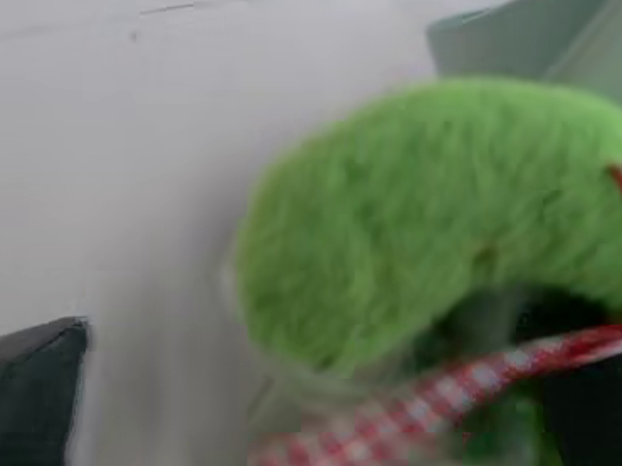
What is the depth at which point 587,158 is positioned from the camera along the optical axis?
0.085 metres

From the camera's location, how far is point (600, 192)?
83mm

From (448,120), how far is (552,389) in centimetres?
3.7

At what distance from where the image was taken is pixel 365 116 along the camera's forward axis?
3.48 inches

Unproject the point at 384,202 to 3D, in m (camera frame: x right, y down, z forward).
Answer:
(0.009, -0.004, 0.083)

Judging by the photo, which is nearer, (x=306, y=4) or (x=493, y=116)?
(x=493, y=116)

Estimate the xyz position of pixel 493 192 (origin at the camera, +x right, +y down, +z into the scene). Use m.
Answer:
(0.022, -0.005, 0.083)

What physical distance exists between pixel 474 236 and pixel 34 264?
12.9cm

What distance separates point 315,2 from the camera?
350 millimetres

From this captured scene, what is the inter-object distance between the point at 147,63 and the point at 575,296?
0.210 m

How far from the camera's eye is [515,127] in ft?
0.281

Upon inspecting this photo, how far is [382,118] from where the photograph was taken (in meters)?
0.087

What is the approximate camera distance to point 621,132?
88mm

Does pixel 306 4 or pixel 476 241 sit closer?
pixel 476 241

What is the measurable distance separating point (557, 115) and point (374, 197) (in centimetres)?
2.5

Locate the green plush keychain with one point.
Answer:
[449,222]

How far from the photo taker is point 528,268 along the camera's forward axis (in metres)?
0.085
